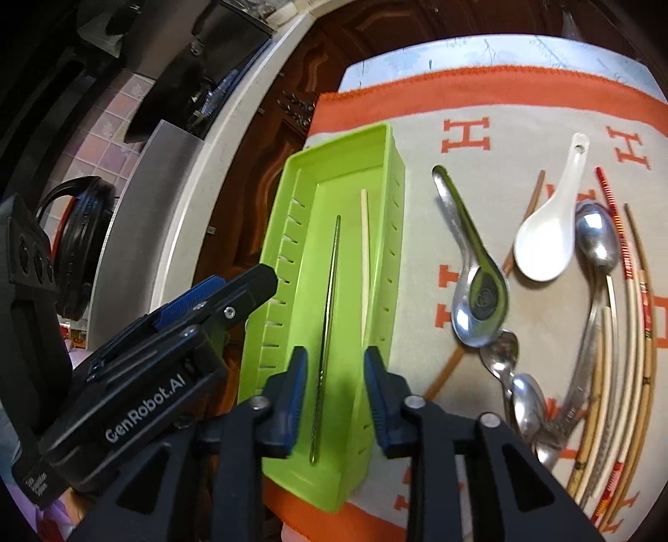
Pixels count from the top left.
farther from camera: point x=267, y=270 or point x=423, y=242? Answer: point x=423, y=242
Depth reading at point x=552, y=273 in m? Answer: 0.115
So how far away from us is point x=141, y=291 in this picture in m? Answer: 0.279
What's the camera's distance to point x=224, y=324 in m? Answer: 0.102
Measure point x=527, y=181 to point x=552, y=273, straight line. Report lengths in m. Answer: 0.078
What is the distance between the camera and point x=527, y=181 in m? Answer: 0.141
